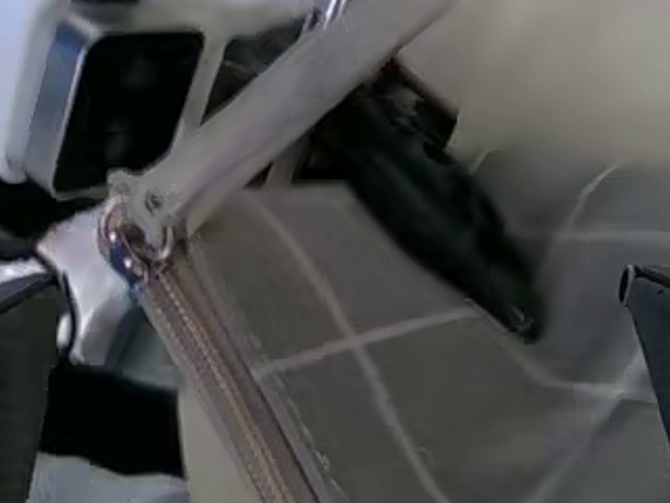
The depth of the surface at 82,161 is 17.8 centimeters.
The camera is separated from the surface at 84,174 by 18.0 centimeters.
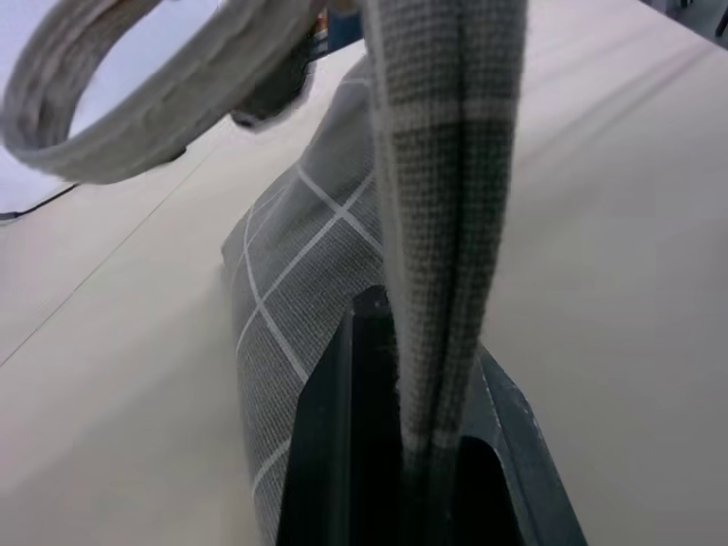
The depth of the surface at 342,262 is 11.7 centimeters.
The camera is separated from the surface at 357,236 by 11.8 centimeters.
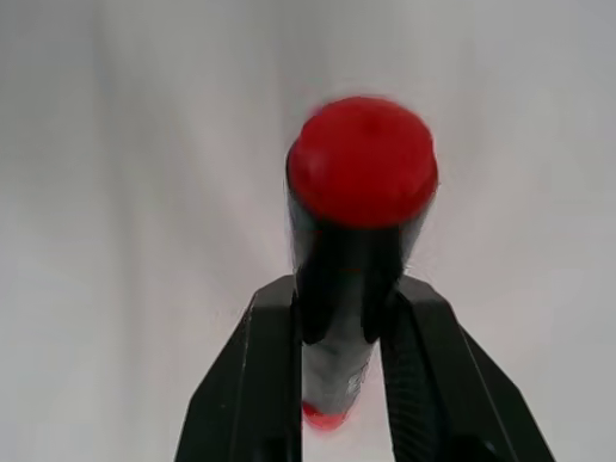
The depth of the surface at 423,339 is 7.1 centimeters.
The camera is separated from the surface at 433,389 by 6.3 centimeters.
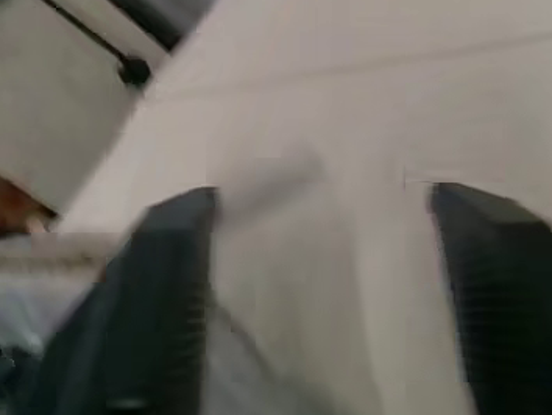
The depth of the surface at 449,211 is 9.4 centimeters.
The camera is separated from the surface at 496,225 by 7.9 centimeters.
